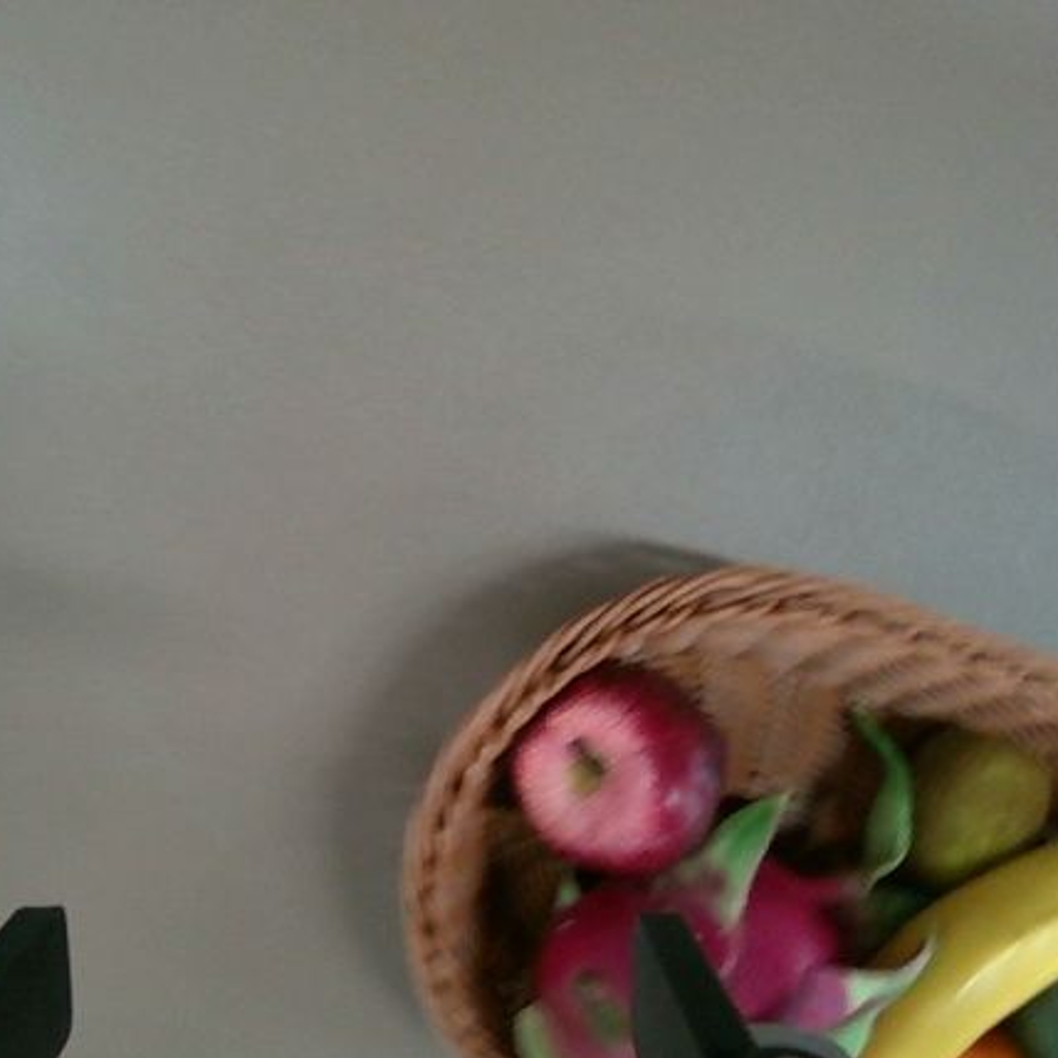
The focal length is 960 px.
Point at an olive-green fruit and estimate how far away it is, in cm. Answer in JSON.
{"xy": [982, 792], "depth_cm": 36.8}
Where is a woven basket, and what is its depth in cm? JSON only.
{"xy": [774, 648], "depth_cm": 38.2}
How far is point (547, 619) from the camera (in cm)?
39.9
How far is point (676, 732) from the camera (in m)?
0.317
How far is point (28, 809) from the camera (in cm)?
39.6
